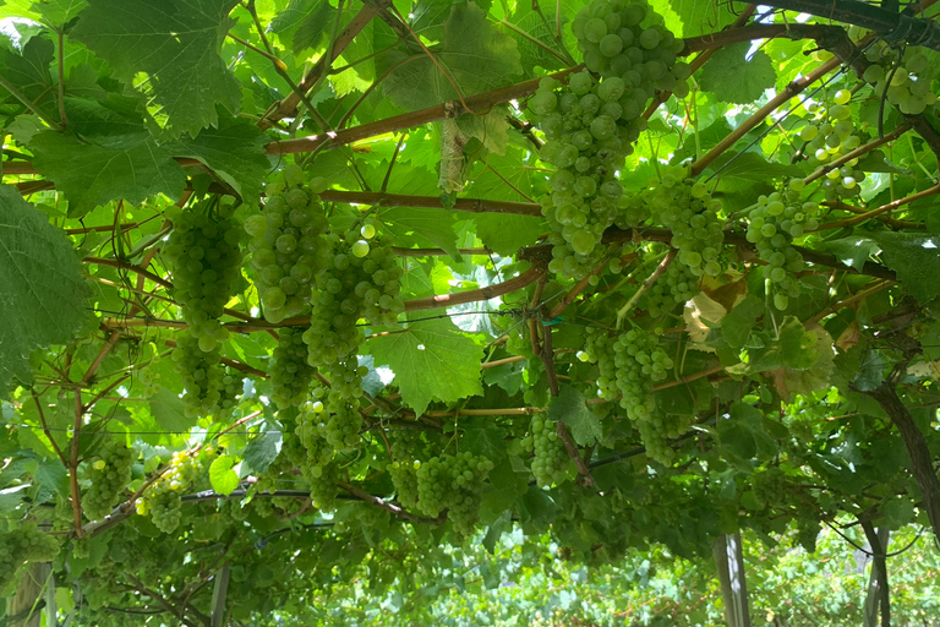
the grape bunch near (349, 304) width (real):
8.1 cm
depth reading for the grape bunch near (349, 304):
87.2 cm
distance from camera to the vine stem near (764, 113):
98.0 cm
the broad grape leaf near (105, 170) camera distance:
85.9 cm
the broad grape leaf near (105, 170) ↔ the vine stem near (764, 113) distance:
67.9 cm
